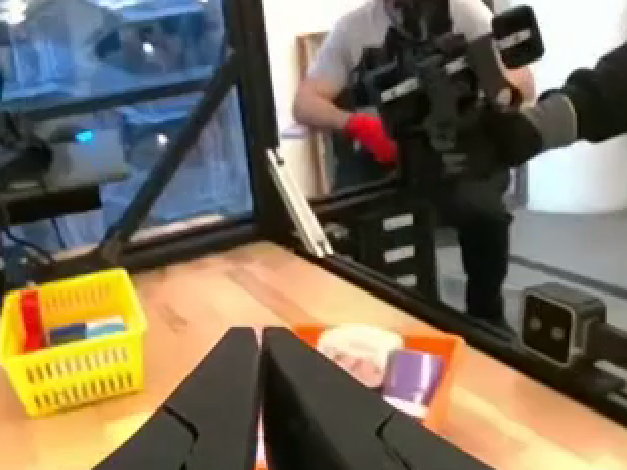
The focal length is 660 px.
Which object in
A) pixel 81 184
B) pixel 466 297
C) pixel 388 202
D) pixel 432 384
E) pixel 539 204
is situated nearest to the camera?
pixel 432 384

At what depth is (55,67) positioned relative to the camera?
7.664 feet

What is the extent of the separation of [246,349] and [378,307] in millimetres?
529

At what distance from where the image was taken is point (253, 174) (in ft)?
2.68

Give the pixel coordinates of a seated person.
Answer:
[347, 49]

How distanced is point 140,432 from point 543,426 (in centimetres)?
40.7

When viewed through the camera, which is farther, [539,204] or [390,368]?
[539,204]

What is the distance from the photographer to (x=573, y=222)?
11.405ft

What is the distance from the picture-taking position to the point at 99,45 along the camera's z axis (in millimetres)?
2383

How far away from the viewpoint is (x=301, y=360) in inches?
3.64

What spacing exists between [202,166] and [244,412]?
2.545 ft

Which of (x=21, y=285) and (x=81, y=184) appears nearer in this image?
(x=21, y=285)

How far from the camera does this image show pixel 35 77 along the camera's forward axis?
7.592 feet

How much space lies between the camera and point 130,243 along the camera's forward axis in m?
0.80

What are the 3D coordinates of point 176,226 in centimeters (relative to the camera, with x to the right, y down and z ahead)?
(-18.1, -1.1, 84.1)

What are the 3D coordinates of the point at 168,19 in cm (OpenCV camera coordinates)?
(-56.0, -83.1, 245.5)

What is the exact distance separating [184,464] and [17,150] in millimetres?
838

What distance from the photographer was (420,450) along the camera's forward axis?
0.221 feet
